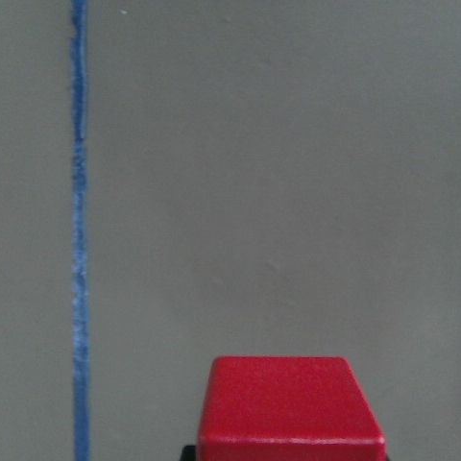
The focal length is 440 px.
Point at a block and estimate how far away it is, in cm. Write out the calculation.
Position in the image: (273, 408)
Edges: (203, 408), (369, 408)
Apparent span = 369 - 203 = 166 px
Actual span ≈ 4.6 cm
Distance = focal length × actual span / apparent span = 440 × 4.6 / 166 = 12.2 cm
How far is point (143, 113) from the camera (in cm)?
23.7
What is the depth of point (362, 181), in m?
0.220
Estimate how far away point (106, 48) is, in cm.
23.8
